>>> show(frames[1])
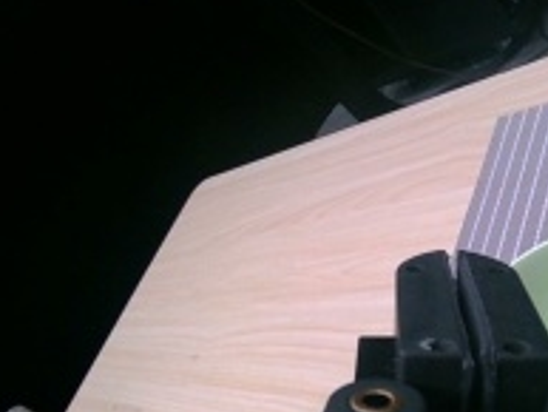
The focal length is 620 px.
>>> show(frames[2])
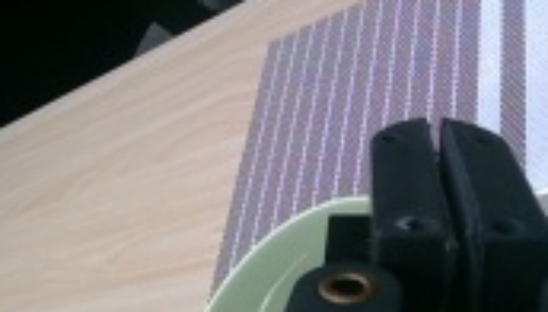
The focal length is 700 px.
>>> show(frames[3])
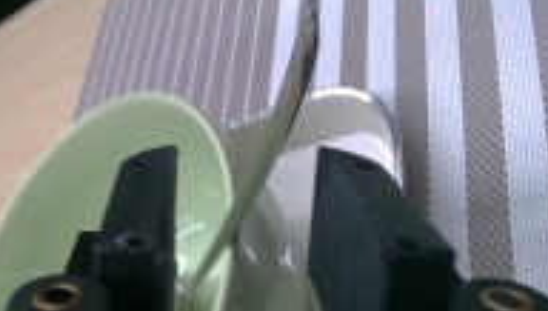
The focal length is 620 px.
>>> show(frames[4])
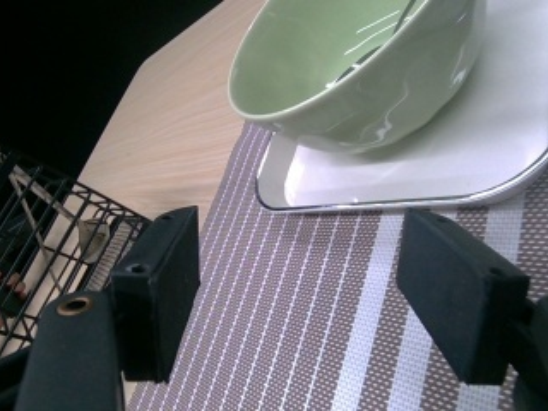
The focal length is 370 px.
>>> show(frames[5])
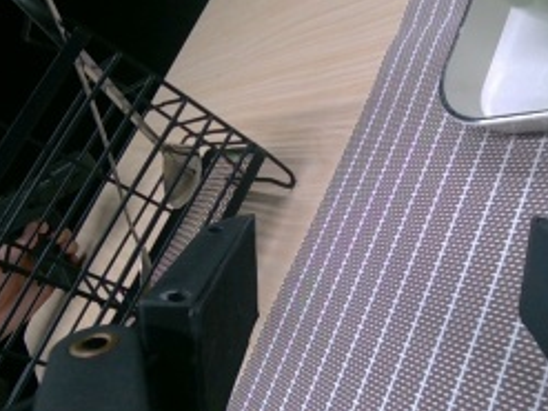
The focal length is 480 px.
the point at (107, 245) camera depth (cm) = 54.4
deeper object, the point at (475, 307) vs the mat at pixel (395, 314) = mat at pixel (395, 314)
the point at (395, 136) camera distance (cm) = 22.6
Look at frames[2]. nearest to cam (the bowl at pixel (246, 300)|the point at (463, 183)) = point at (463, 183)
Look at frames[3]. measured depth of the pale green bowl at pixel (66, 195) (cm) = 21.9
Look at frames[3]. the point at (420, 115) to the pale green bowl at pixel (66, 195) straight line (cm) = 12.6
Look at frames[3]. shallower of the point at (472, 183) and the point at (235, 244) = point at (235, 244)
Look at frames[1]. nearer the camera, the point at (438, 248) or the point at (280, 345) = point at (438, 248)
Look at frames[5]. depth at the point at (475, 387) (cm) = 13.8
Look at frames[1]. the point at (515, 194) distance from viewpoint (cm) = 39.0
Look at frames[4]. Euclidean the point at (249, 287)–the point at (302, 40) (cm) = 14.6
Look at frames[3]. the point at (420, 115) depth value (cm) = 21.3
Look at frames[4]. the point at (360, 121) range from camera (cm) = 14.6
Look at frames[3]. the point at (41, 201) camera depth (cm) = 21.7
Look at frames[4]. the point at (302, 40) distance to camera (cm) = 21.5
